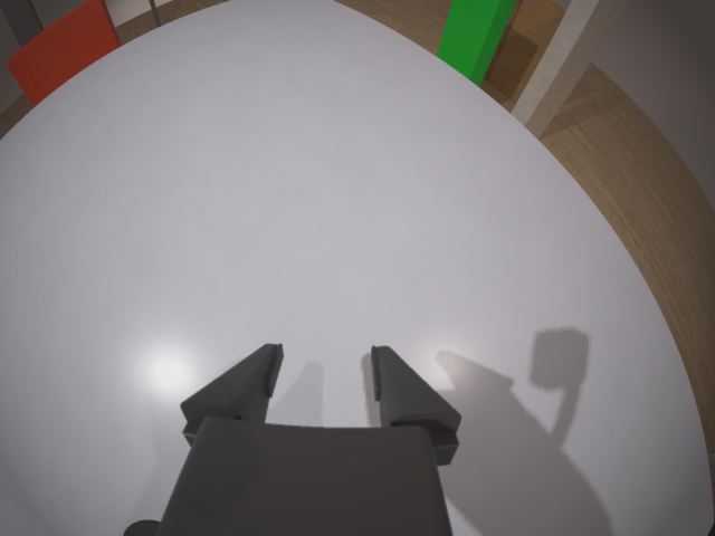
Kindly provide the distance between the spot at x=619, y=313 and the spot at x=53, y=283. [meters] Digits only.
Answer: 0.601
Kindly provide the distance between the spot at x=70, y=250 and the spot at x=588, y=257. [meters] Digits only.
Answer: 0.547
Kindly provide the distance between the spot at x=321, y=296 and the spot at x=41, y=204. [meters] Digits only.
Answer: 0.399
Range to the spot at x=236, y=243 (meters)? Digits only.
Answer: 0.223
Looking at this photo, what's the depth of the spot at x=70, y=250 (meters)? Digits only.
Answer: 0.205
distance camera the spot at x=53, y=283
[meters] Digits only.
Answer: 0.190
